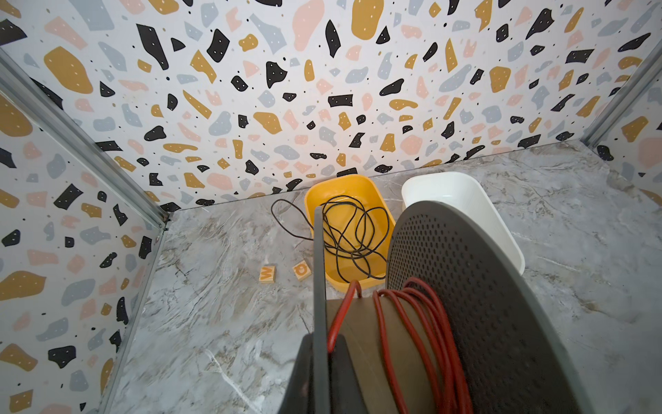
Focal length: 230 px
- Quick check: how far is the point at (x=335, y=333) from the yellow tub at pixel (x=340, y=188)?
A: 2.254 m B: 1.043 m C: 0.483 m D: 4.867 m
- C
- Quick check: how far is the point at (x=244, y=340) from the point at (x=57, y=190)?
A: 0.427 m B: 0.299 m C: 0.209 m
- A
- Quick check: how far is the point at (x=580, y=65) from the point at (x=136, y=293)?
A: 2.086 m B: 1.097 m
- B
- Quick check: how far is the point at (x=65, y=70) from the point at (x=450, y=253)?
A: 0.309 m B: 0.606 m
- B
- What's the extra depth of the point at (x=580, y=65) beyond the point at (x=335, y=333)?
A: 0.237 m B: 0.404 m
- B
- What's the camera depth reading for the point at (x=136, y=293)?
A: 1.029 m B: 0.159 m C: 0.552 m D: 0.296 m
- C
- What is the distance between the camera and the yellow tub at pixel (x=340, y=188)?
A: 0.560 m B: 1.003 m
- A
